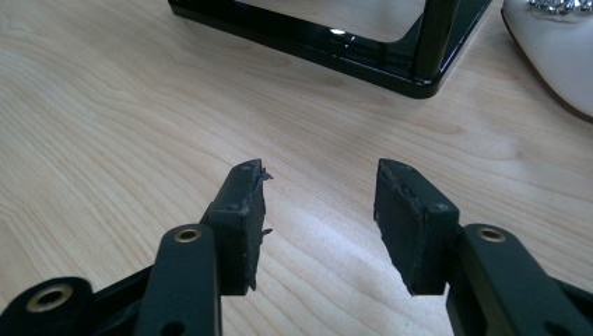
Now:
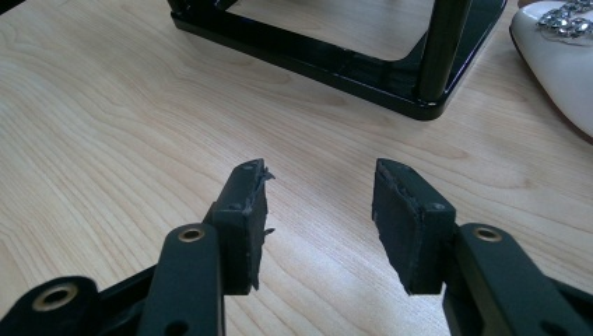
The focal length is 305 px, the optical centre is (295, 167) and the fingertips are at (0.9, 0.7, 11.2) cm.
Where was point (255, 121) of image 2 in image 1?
[255, 101]
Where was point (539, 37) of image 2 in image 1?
[529, 16]
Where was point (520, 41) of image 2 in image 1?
[512, 22]
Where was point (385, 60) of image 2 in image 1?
[381, 42]
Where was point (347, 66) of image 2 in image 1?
[345, 48]
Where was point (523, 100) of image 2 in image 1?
[515, 78]
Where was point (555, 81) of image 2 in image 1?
[546, 59]
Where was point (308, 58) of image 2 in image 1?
[306, 40]
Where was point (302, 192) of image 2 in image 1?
[303, 167]
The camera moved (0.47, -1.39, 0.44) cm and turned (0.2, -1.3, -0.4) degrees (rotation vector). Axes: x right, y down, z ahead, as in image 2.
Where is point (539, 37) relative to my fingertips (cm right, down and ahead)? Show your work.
Match in image 1: (529, 16)
Lens distortion: small
Corrected for the turn = (529, 16) rotated by (-0.2, 1.3, 0.4) degrees = (541, 16)
Disparity in y = 16 - 37 = -21 px
Pixels from centre = 16 - 167 = -151 px
Depth = (focal length * move down - pixels from centre * move ahead) / disparity = (305 * (-1.39) - (-151) * 0.44) / (-21) = (-423.95 - (-66.44)) / (-21) = -357.51 / (-21) = 17.0 cm
Right of the camera = (x - centre x) * depth / focal length = (539 - 295) * 17.0 / 305 = 13.6 cm
Down from the camera = (y - centre y) * depth / focal length = (37 - 167) * 17.0 / 305 = -7.2 cm
From the fingertips = (right, down, depth) - fingertips = (13.6, -7.2, 17.0) - (0.9, 0.7, 11.2) = (12.7, -7.9, 5.8) cm
Between the fingers? no
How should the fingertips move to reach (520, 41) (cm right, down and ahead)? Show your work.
Match in image 1: (512, 22)
Lens distortion: small
Corrected for the turn = (512, 22) rotated by (-0.2, 1.3, 0.4) degrees = (523, 22)
Disparity in y = 22 - 41 = -19 px
Pixels from centre = 22 - 167 = -145 px
Depth = (focal length * move down - pixels from centre * move ahead) / disparity = (305 * (-1.39) - (-145) * 0.44) / (-19) = (-423.95 - (-63.8)) / (-19) = -360.15 / (-19) = 19.0 cm
Right of the camera ~ 14.2 cm
Down from the camera ~ -7.9 cm
From the fingertips = (right, down, depth) - fingertips = (14.2, -7.9, 19.0) - (0.9, 0.7, 11.2) = (13.3, -8.6, 7.8) cm
Between the fingers? no
